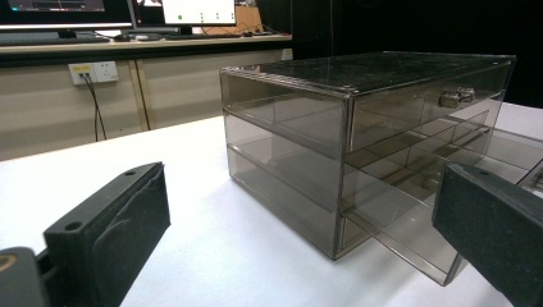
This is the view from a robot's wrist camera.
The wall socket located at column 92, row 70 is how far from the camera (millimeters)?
990 mm, roughly.

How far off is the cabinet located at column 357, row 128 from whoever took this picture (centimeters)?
The camera is 14.1 cm from the cabinet located at column 357, row 128.

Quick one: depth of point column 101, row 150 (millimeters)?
Close to 342 mm.

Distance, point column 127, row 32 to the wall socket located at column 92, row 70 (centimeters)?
Roughly 30.1 cm in a straight line.

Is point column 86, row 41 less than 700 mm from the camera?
Nope.

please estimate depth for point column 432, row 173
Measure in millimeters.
Estimated at 223 mm.

